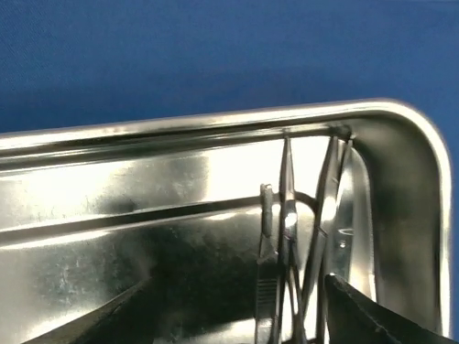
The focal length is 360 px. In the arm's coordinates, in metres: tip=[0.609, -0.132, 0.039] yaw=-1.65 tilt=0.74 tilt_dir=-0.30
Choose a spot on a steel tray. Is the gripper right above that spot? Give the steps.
Steel tray: at (76, 209)
Going straight down, the gripper lands at: (237, 271)
Offset right in the picture: about -0.067 m
Offset up in the picture: about 0.030 m
Picture right, in the arm's axes = (cos(yaw), sin(yaw)) = (cos(-1.65), sin(-1.65)) = (-0.079, -0.997)
Picture up, in the arm's axes = (-sin(yaw), cos(yaw)) = (0.997, -0.079)
Move = offset right * picture right + offset up * picture up = -0.067 * (-0.079, -0.997) + 0.030 * (0.997, -0.079) = (0.035, 0.064) m
Target = tip + move = (0.609, -0.132) + (0.035, 0.064) = (0.644, -0.068) m
Distance to move = sqrt(0.035^2 + 0.064^2) = 0.073 m
Lined up (within 0.02 m)? 0.073 >= 0.02, so no
